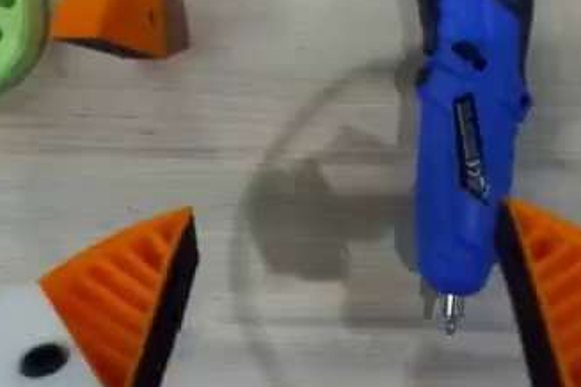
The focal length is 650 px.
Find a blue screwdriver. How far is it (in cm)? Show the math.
Location: (475, 0)
Edge pixels: (421, 106), (528, 108)
Apparent size = √((528 − 421)² + (108 − 106)²) = 107 px
True size ≈ 5.1 cm
Depth = focal length × true size ÷ apparent size = 650 × 5.1 ÷ 107 = 31.0 cm
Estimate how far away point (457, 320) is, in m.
0.342
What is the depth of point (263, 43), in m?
0.344
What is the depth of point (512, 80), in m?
0.303
